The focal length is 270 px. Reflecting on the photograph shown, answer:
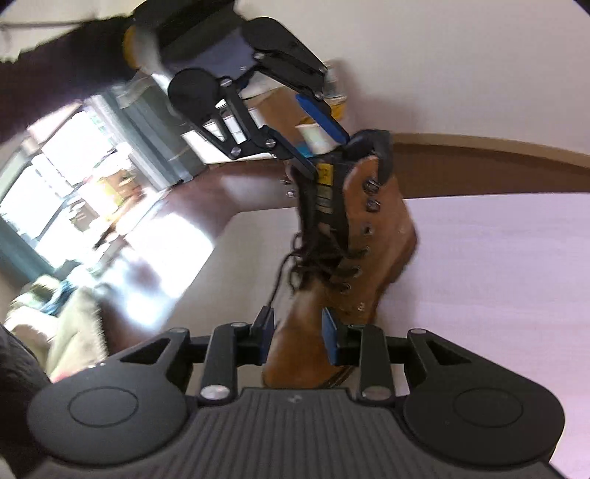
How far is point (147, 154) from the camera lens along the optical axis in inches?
116.37

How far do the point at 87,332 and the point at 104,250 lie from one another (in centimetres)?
191.3

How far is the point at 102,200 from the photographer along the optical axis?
11.713 ft

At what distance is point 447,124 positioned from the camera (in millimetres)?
1300

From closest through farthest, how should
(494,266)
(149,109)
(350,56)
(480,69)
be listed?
1. (494,266)
2. (480,69)
3. (350,56)
4. (149,109)

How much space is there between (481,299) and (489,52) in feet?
4.30

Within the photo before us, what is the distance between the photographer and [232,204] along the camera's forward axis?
222.6cm

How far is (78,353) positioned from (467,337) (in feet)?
6.08

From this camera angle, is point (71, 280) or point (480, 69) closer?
point (480, 69)

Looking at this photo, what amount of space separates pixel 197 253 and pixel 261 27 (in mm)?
1981

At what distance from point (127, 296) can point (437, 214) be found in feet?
8.53

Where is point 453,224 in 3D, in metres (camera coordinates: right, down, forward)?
(0.219, -0.030, 0.332)

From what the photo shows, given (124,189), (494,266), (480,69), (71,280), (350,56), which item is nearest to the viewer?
(494,266)

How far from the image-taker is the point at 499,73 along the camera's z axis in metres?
0.84

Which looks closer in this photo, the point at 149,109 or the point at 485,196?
the point at 485,196

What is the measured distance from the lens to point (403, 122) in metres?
1.49

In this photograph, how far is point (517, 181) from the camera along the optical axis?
1.01 meters

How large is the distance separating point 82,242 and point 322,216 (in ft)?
12.94

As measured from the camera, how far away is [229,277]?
0.48 meters

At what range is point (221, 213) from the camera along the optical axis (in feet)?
7.29

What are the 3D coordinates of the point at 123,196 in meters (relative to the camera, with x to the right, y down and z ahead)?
(-2.825, -0.823, 3.870)

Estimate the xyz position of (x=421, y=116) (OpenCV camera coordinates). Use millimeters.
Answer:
(759, -772, 1372)

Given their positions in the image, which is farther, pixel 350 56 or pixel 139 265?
pixel 139 265
